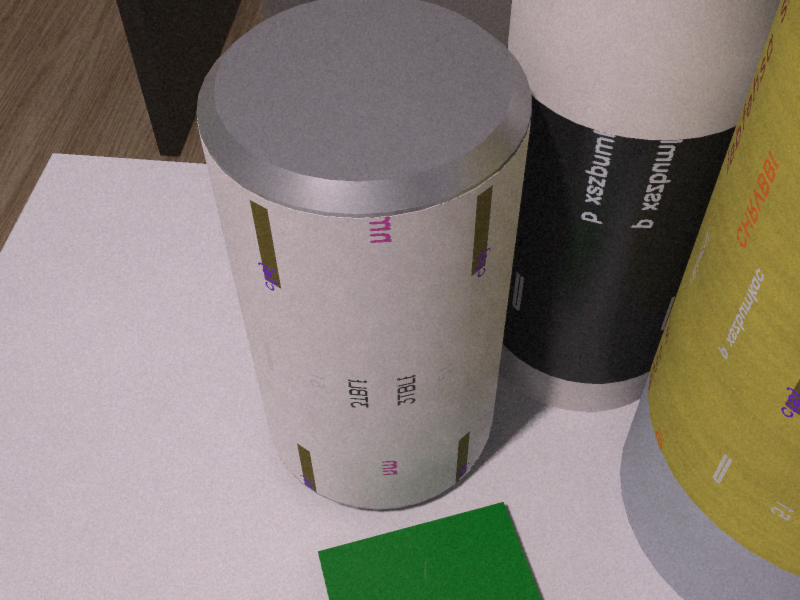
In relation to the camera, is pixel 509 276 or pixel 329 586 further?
pixel 329 586

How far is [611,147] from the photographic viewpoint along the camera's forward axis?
7.60 inches

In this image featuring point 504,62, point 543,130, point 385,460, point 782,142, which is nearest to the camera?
point 782,142

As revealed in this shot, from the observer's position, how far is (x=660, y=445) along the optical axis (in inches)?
8.52

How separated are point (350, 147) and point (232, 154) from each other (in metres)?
0.022

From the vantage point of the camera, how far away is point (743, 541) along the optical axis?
200mm

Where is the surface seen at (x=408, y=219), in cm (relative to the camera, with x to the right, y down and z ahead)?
(0.2, -1.4, 16.2)

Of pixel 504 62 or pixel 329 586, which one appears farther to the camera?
pixel 329 586

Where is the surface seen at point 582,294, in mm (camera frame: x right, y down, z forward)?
(46, -1, 231)

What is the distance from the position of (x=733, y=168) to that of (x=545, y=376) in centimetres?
10.9

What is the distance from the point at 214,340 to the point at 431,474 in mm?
90

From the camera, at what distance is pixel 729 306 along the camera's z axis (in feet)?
0.562

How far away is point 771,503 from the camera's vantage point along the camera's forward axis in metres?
0.186

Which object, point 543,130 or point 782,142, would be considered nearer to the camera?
point 782,142

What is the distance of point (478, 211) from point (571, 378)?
0.338 feet

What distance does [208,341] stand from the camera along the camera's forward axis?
0.289 meters

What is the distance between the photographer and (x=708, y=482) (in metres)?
0.199

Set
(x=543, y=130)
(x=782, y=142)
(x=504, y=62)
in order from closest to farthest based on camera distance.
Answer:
(x=782, y=142) → (x=504, y=62) → (x=543, y=130)

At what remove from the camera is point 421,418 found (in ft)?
0.705

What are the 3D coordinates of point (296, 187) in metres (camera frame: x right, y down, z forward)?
(-0.018, -0.020, 0.160)

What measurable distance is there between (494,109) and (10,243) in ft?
0.699

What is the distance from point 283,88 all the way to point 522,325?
10.8cm

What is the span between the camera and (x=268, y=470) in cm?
26.0
